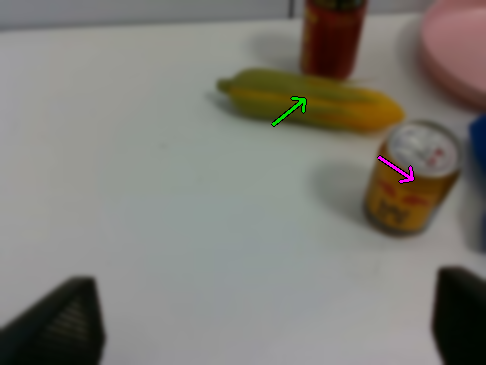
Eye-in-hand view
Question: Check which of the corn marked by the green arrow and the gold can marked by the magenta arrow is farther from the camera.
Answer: the corn

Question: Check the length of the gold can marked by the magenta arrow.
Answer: 106 millimeters

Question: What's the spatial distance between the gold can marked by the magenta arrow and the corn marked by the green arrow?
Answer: 160 millimeters

